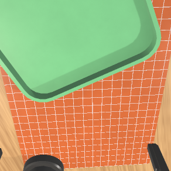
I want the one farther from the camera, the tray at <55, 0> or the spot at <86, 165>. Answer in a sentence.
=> Out of the tray at <55, 0> and the spot at <86, 165>, the one further from the camera is the spot at <86, 165>.
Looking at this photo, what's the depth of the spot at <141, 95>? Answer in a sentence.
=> The distance between the lens and the spot at <141, 95> is 41.5 centimeters.
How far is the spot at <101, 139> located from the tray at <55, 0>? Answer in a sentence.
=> The distance separating the spot at <101, 139> and the tray at <55, 0> is roughly 29.4 centimeters.
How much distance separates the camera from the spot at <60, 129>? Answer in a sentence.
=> By my estimate, the spot at <60, 129> is 44.9 centimeters from the camera.
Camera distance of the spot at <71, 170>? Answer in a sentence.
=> The spot at <71, 170> lies at roughly 52.0 centimeters from the camera.
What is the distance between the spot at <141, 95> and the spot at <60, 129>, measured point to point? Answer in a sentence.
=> The segment joining the spot at <141, 95> and the spot at <60, 129> has a length of 17.6 centimeters.
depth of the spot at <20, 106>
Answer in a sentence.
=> In this image, the depth of the spot at <20, 106> is roughly 41.4 centimeters.
